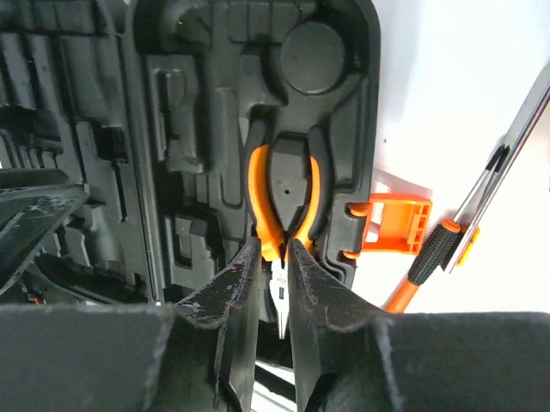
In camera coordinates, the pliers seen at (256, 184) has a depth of 20 centimeters.
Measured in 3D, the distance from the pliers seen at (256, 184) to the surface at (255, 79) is 6 centimeters.
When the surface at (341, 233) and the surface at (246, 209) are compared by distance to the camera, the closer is the surface at (341, 233).
